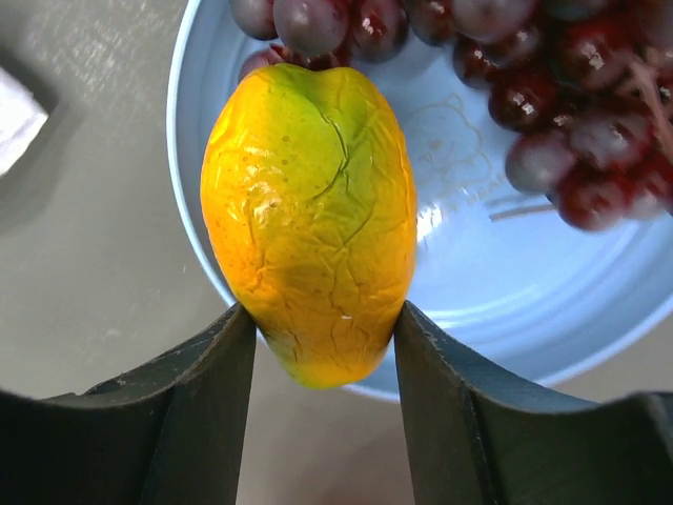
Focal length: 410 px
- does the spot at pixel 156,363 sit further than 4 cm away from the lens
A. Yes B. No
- A.
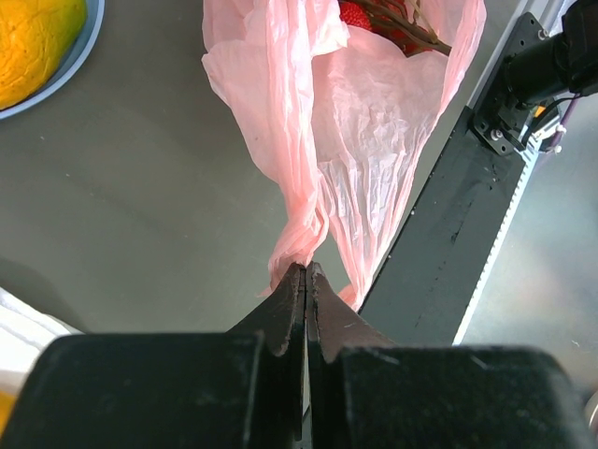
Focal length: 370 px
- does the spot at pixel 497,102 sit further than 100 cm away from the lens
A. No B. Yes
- A.
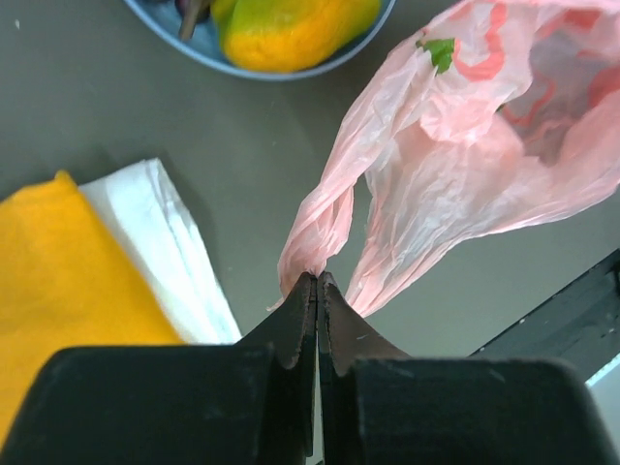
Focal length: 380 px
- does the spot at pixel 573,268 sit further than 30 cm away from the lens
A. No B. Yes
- B.
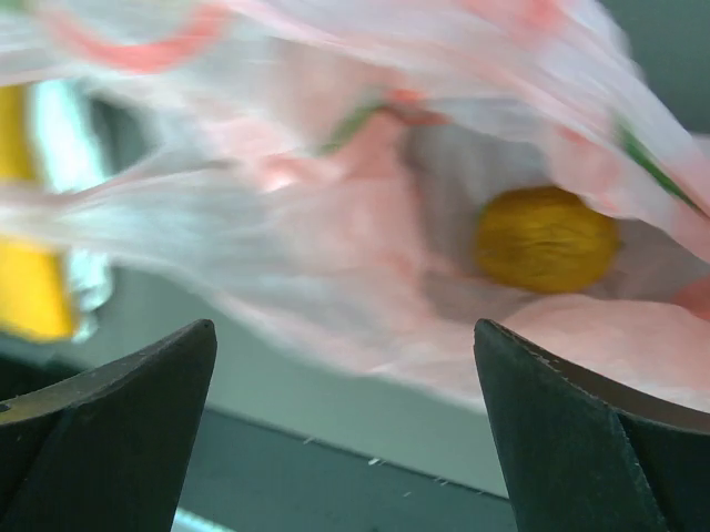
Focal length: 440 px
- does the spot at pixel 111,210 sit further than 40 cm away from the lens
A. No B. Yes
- A.
